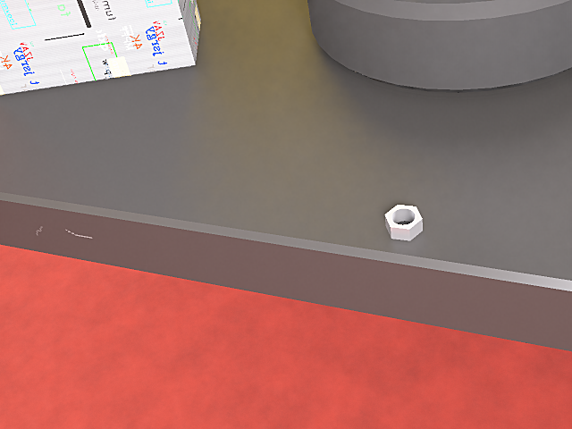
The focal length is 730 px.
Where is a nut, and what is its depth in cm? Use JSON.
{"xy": [403, 215], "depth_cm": 21.9}
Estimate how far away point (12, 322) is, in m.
1.205
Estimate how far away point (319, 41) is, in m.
0.292
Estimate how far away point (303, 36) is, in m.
0.309
